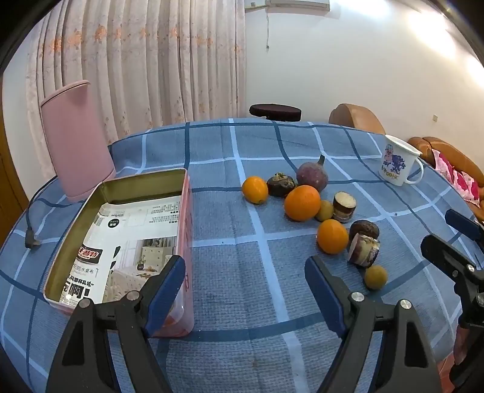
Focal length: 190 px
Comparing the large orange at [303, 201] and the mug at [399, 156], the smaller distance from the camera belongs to the large orange.
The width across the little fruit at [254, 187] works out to 1.3 inches.
